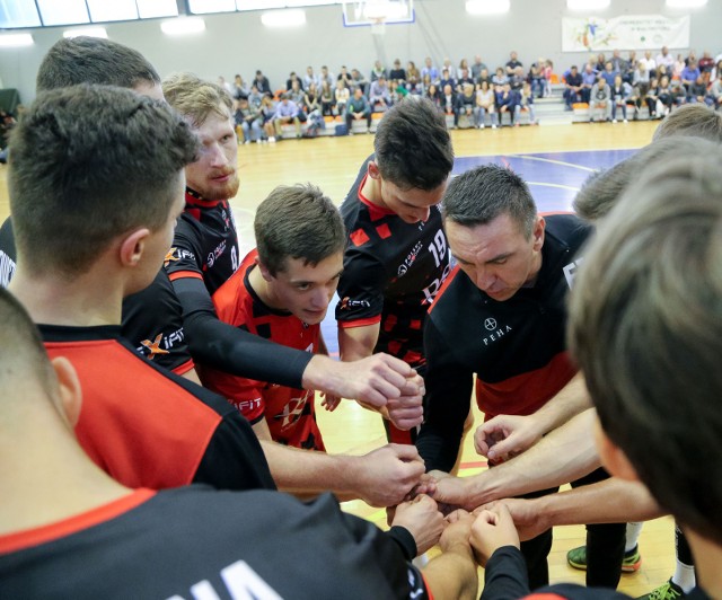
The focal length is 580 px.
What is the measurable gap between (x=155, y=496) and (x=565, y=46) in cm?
2663

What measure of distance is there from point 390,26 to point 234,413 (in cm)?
2484

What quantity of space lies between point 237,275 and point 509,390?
1.39 metres

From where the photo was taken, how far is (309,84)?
75.4ft

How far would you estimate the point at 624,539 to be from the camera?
280cm

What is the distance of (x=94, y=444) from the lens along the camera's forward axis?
4.38ft

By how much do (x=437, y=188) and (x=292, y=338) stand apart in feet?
3.81

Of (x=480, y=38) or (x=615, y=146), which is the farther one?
(x=480, y=38)

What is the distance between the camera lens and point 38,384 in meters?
1.03

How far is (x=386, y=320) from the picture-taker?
410 cm

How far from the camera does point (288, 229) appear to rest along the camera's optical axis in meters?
2.37

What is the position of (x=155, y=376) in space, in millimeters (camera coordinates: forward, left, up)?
(1411, 499, -185)

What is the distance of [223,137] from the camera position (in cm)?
279

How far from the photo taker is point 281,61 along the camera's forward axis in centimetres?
2423

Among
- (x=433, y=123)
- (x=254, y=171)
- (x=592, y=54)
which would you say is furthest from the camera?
(x=592, y=54)

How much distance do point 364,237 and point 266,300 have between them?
1.12 m

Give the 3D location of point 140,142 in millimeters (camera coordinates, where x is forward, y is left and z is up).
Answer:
(1463, 554, 396)

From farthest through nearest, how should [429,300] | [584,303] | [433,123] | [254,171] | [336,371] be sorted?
[254,171] > [429,300] > [433,123] > [336,371] > [584,303]

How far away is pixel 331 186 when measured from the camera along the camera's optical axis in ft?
41.8

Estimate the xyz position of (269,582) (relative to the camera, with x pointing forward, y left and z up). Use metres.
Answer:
(0.92, 0.15, -0.45)

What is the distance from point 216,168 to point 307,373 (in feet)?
4.07

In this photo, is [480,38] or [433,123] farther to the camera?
[480,38]
